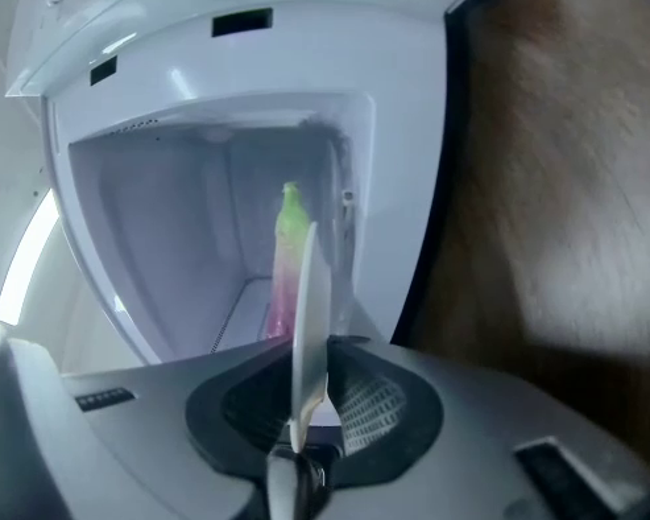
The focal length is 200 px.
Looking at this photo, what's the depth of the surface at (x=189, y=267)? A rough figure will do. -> 0.22 m.
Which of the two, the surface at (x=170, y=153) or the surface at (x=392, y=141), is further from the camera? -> The surface at (x=170, y=153).
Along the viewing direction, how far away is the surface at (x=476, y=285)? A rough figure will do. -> 0.08 m.
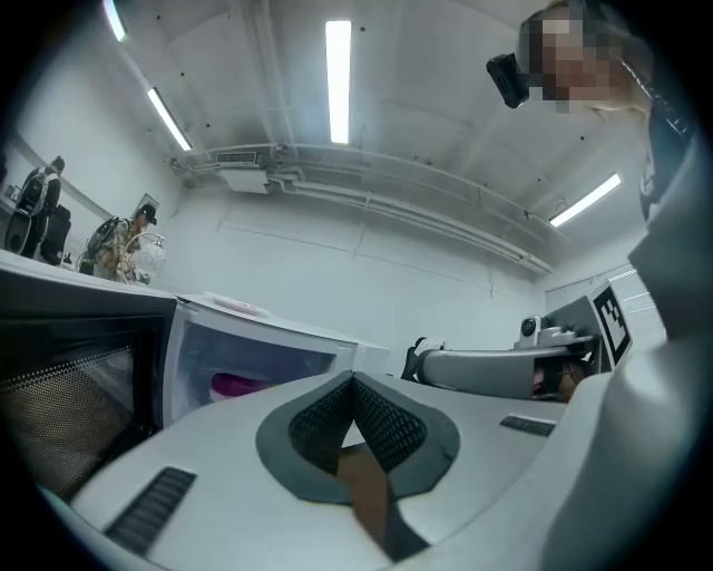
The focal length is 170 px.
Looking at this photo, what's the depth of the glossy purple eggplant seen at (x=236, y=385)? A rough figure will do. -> 0.27 m.
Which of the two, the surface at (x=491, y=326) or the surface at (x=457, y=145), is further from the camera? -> The surface at (x=491, y=326).
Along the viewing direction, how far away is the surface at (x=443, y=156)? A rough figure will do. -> 2.08 m.
